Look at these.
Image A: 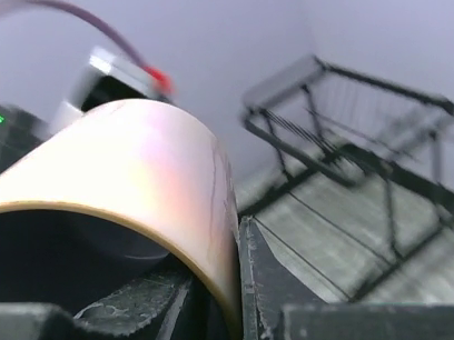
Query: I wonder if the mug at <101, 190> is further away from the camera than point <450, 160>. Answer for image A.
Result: no
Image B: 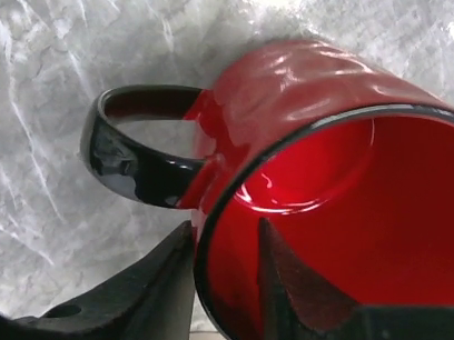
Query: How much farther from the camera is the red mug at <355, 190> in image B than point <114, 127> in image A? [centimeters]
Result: 4
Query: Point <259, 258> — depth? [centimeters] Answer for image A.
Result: 10
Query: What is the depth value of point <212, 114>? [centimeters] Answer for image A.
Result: 93
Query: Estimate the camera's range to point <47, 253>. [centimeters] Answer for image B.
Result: 20
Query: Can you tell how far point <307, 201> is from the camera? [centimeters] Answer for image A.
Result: 88
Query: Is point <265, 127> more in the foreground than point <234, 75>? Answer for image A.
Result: yes
